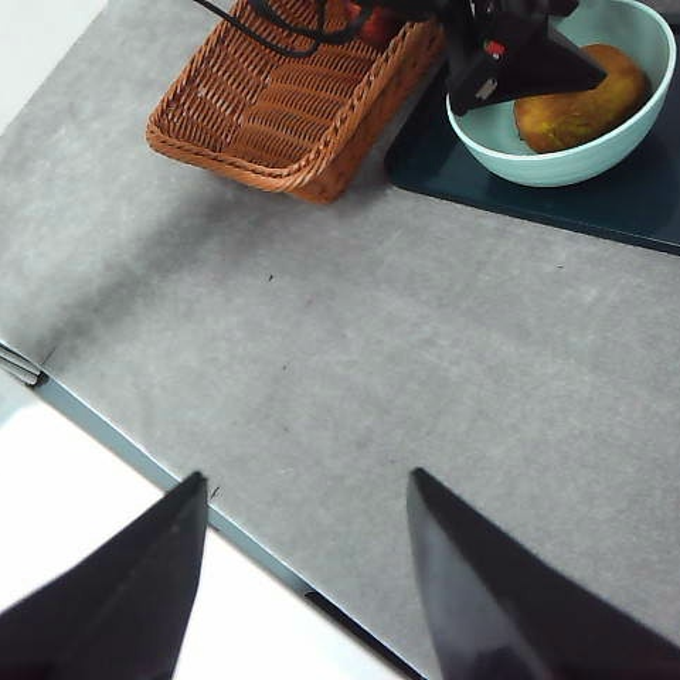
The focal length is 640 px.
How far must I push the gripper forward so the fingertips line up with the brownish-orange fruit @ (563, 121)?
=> roughly 27.6 cm
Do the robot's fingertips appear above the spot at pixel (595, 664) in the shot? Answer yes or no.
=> yes
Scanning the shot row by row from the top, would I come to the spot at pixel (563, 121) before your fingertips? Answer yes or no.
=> yes
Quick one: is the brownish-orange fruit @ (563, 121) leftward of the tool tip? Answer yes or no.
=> no
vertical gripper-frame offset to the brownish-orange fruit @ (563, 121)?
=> up: 5.5 cm
